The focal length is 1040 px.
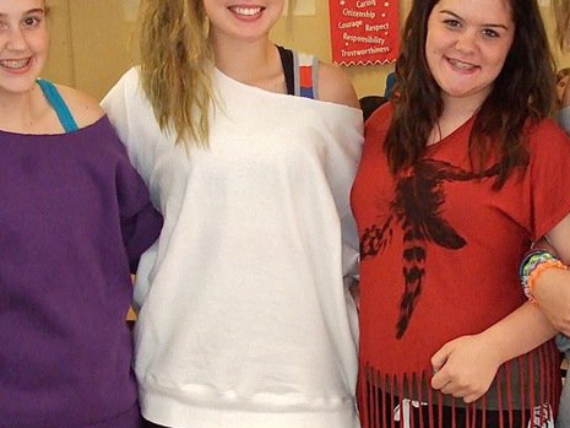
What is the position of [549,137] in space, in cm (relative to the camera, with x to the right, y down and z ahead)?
(40, -12, 157)

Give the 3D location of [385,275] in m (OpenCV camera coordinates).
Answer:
(0.16, 0.10, 1.65)

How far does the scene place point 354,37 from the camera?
7453 millimetres

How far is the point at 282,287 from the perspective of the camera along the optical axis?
5.51 ft

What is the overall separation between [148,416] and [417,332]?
484mm

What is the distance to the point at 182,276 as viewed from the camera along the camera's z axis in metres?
1.71

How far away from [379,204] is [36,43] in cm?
59

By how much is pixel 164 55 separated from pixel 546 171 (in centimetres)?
65

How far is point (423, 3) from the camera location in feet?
5.56

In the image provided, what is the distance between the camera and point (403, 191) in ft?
5.38

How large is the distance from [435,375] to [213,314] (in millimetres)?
380

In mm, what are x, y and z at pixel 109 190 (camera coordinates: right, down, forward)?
(-277, -34, 1701)

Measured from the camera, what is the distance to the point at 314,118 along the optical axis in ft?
5.70

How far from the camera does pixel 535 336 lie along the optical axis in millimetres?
1556

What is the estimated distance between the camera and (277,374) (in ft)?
5.54

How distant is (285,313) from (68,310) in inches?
13.3

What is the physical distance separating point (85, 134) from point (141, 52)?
7.1 inches

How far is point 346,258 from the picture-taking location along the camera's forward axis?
1804 millimetres
